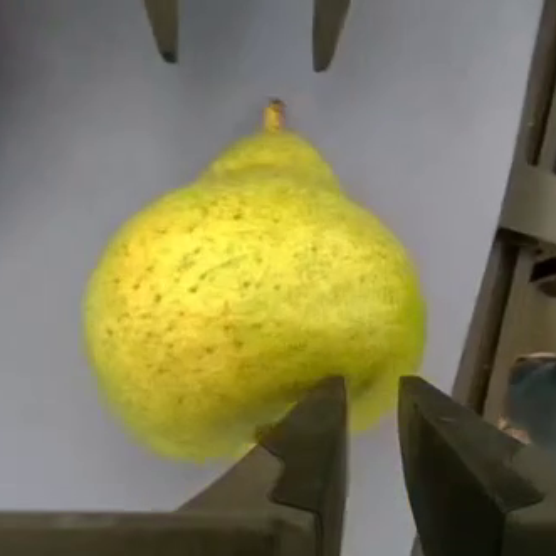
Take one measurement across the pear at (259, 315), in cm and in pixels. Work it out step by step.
True span ≈ 7.4 cm
Edge pixels: (126, 425), (376, 219)
Span in the image = sqrt((376 - 126)^2 + (425 - 219)^2) = 324 px
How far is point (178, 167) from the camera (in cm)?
18.5
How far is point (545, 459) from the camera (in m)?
0.069
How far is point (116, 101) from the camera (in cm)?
18.4
